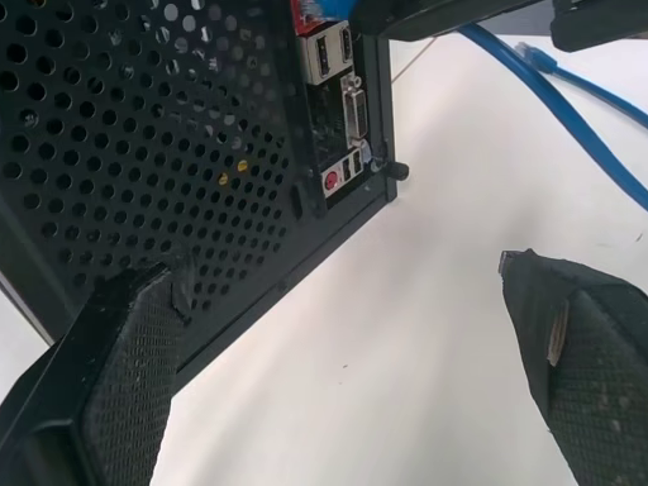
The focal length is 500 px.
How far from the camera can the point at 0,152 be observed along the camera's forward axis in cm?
12.5

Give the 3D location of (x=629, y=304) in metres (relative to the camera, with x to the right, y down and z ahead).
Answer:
(0.043, 0.009, 0.071)

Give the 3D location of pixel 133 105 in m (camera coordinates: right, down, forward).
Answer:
(-0.059, -0.042, 0.150)

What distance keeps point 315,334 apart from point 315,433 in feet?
0.152

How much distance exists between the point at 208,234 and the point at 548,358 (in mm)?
136

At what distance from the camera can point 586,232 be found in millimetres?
250

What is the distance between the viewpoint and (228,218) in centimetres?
19.5

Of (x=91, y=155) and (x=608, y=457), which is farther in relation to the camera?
(x=91, y=155)

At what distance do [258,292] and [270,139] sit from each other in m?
0.070

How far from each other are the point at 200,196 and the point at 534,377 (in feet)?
0.431

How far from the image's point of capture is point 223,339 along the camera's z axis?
0.716 feet

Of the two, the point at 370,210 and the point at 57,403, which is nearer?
the point at 57,403

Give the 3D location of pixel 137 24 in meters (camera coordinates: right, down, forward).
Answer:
(-0.055, -0.064, 0.141)

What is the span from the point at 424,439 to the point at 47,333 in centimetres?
13.3

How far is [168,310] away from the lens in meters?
0.090

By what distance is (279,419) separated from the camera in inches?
7.63

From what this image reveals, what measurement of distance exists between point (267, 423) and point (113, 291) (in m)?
0.132

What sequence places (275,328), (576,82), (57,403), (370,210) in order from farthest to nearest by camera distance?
(576,82) → (370,210) → (275,328) → (57,403)

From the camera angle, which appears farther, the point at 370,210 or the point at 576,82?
the point at 576,82

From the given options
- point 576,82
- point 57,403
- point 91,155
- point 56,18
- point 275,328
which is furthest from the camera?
point 576,82

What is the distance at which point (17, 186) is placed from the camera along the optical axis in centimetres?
13.1

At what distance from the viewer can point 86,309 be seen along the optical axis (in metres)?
0.073

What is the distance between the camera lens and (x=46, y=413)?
5.8 cm
